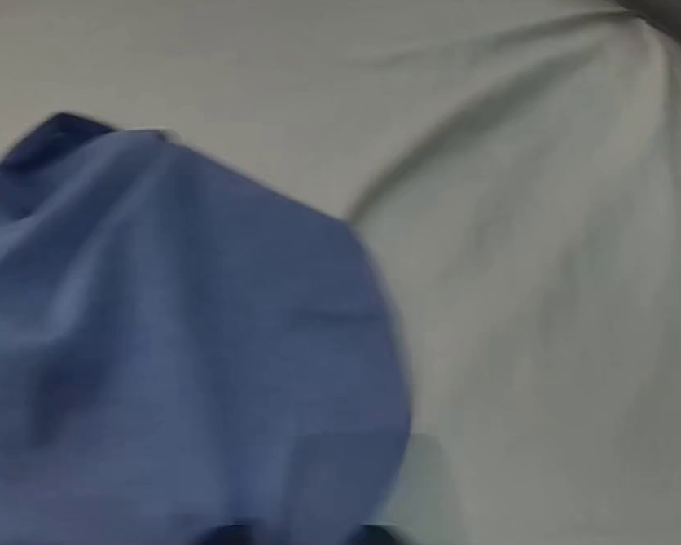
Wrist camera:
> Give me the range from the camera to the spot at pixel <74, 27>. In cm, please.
32.7 centimeters
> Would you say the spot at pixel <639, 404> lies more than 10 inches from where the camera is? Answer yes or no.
No
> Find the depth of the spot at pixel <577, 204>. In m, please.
0.205 meters
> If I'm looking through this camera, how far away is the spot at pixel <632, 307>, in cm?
16.4 centimeters
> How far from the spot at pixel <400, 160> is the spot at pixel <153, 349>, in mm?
137 millimeters
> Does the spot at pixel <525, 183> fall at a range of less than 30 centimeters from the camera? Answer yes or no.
Yes
